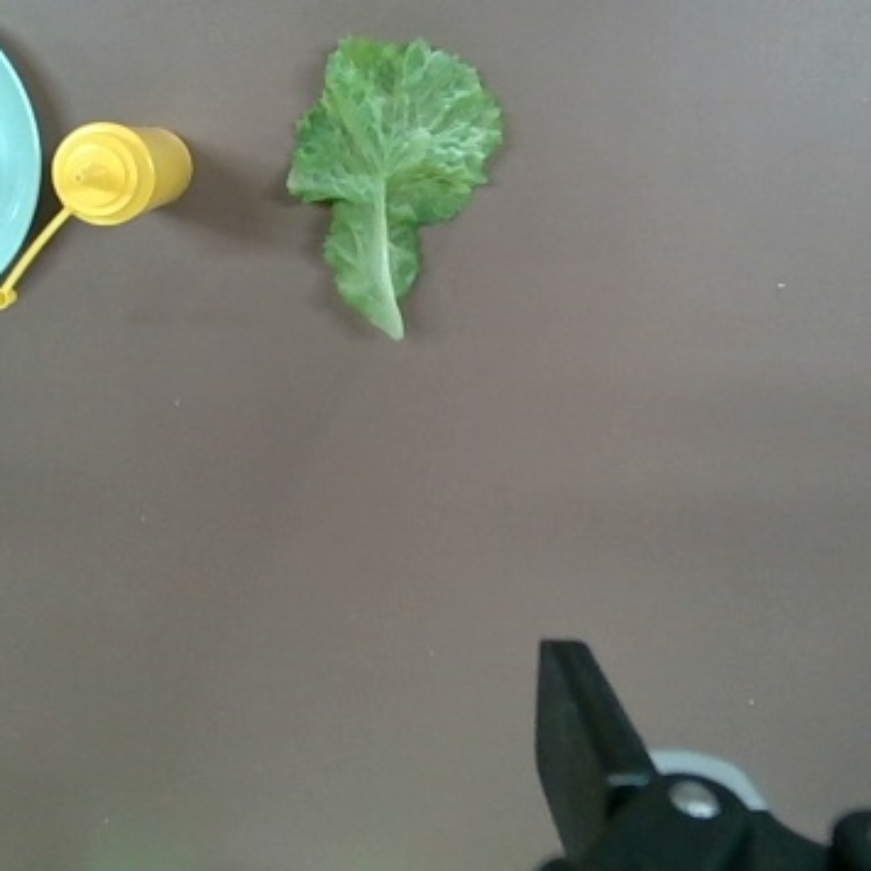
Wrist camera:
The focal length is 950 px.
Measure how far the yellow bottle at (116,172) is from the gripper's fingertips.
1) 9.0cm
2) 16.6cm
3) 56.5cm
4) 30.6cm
4)
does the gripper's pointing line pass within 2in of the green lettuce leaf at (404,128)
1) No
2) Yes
1)
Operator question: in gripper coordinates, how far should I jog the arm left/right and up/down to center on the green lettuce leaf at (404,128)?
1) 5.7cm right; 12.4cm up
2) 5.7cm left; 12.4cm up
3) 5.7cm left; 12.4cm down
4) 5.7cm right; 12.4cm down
1)
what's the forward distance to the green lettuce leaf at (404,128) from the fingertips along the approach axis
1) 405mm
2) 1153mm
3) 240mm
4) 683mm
1)
